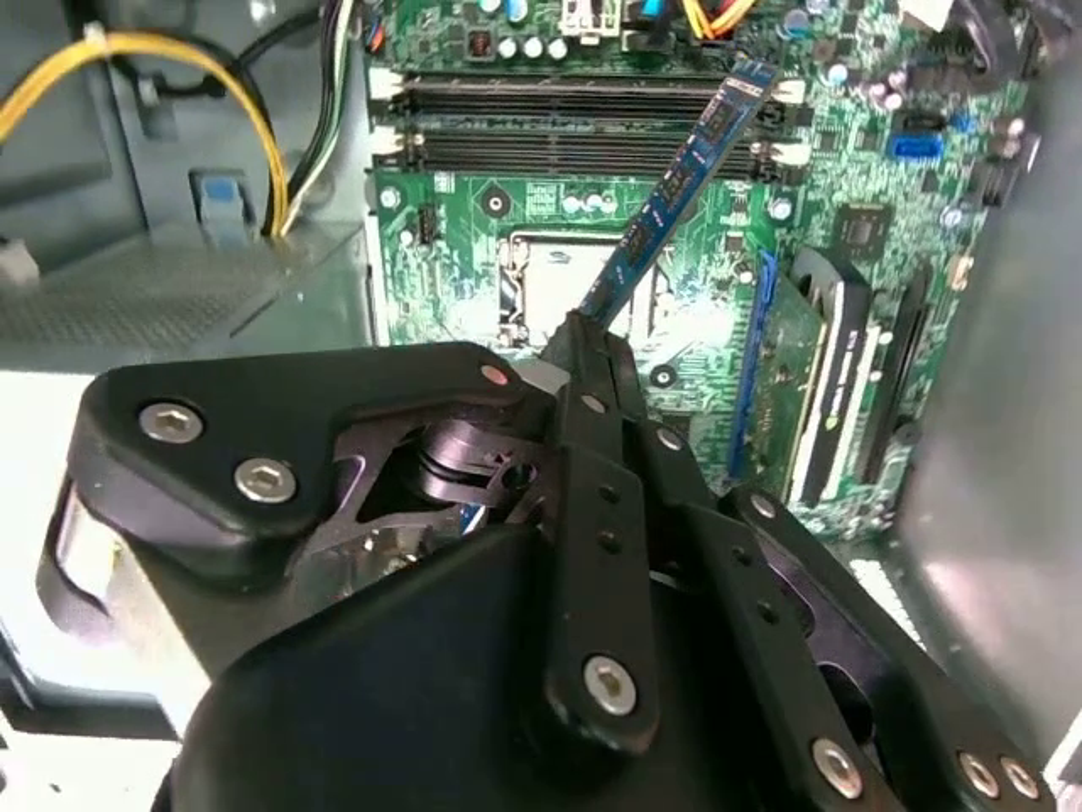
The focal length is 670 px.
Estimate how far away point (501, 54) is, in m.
0.237
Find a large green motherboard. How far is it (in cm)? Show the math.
Location: (528, 136)
Endpoints: (371, 80), (956, 307)
Span in the image = √((956 − 371)² + (307 − 80)²) = 627 px
Physical span ≈ 24.9 cm
Distance from the camera = focal length × physical span ÷ span in the image = 670 × 24.9 ÷ 627 = 26.6 cm
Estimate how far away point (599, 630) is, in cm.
6.8
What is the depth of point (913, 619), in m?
0.295
